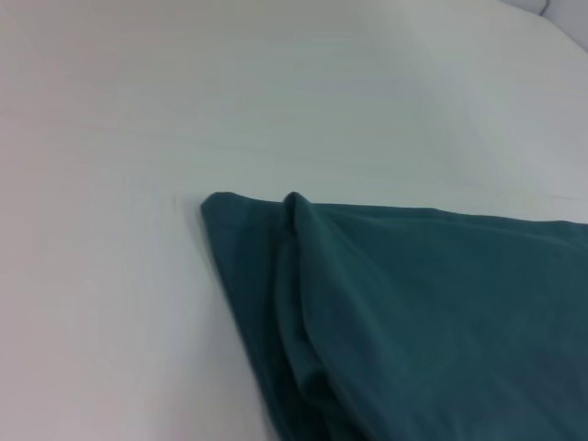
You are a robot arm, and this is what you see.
### From the camera, how far is point column 522, row 354 (inches)?
12.7

### From the camera, how far is the shirt at column 413, row 313 (inches)?
12.3

### From the camera, how far is point column 146, row 113 (inches)?
14.7

### From the camera, how far is point column 198, row 406 (inches)?
9.2

### From the camera, how far is point column 230, row 114 (inches)?
16.2

### From the camera, how far is point column 383, row 40 (inches)?
25.9

### How far do you reckon point column 62, row 107 is from the shirt at column 413, row 313 (inches)?
9.6

### Calculate the distance from point column 146, row 113 to point column 383, row 40. (Unit: inches)
14.9

